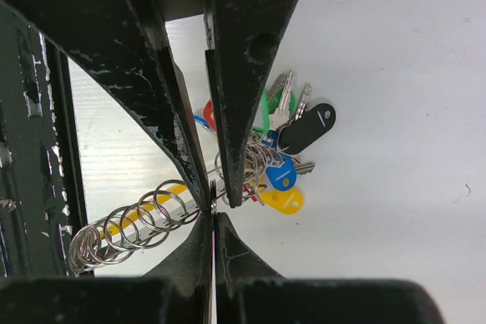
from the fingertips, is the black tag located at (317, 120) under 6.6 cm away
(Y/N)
N.
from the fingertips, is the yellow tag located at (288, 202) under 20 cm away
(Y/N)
Y.
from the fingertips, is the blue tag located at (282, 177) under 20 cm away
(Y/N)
Y.
